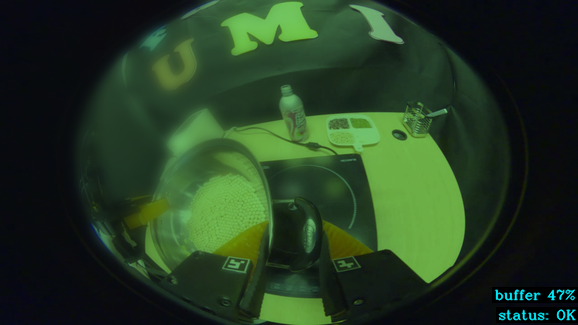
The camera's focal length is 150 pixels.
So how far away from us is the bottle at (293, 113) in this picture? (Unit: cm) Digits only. 35.8
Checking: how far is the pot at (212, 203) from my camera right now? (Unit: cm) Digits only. 21.5
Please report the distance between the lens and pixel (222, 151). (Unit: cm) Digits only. 20.7
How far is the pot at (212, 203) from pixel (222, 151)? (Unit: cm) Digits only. 10.3
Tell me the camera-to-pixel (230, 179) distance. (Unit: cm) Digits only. 22.9
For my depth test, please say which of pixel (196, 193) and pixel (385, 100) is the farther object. pixel (385, 100)
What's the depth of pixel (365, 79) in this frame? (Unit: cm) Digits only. 41.8
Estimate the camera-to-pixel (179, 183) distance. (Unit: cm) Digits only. 21.8
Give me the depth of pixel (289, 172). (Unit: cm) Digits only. 31.8
